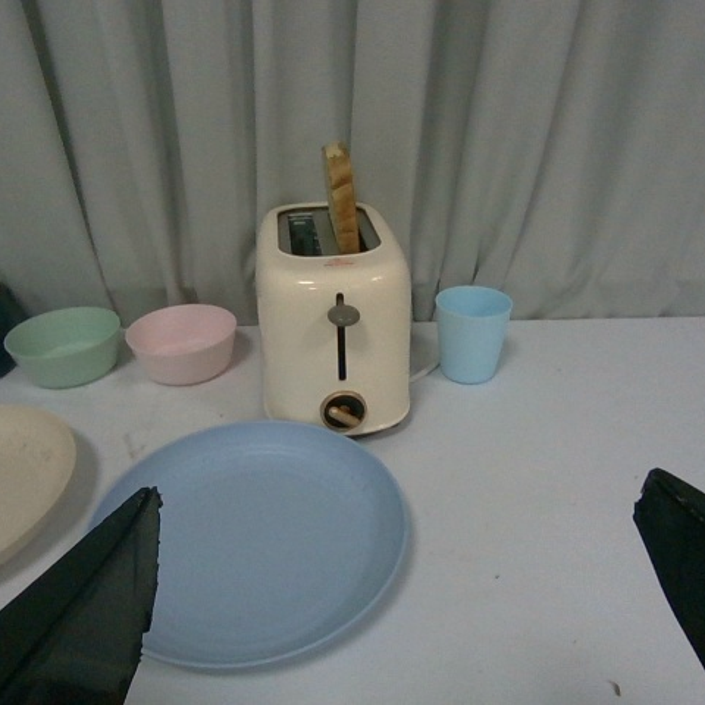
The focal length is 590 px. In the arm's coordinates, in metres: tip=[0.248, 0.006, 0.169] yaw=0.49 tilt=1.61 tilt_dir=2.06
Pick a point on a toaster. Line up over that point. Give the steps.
Toaster: at (335, 331)
Spot straight below the gripper: below the picture
Gap right in the picture ≈ -0.007 m
Gap up in the picture ≈ 0.347 m
Picture right, in the arm's axes = (cos(yaw), sin(yaw)) = (cos(0.49), sin(0.49)) = (0.882, 0.471)
Picture up, in the arm's axes = (-sin(yaw), cos(yaw)) = (-0.471, 0.882)
Move = gap right * picture right + gap up * picture up = -0.007 * (0.882, 0.471) + 0.347 * (-0.471, 0.882) = (-0.170, 0.303) m
New position = tip + move = (0.248, 0.006) + (-0.170, 0.303) = (0.078, 0.309) m
Length of the move = sqrt((-0.170)^2 + 0.303^2) = 0.347 m
Lined up already (within 0.02 m)? 0.347 >= 0.02, so no
